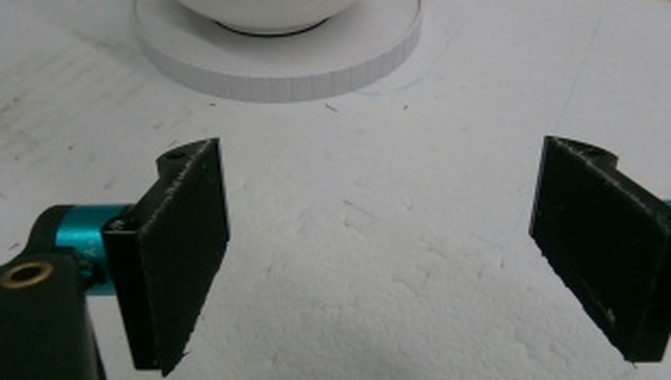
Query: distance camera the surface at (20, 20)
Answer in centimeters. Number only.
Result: 27.3
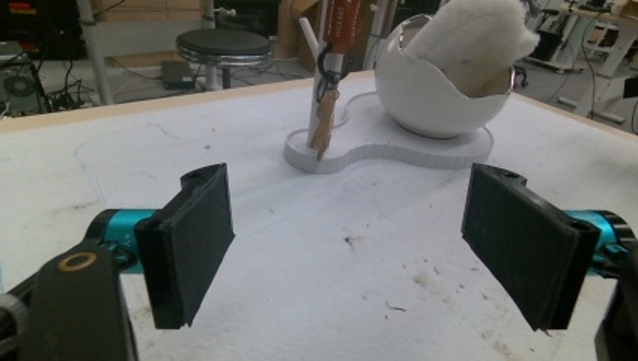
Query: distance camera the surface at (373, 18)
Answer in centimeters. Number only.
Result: 225.4
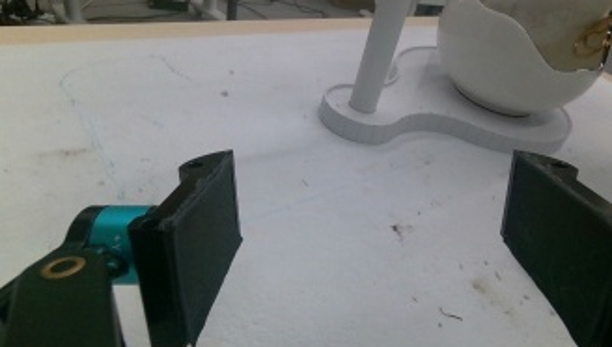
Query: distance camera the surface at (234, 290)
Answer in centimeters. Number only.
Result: 17.3
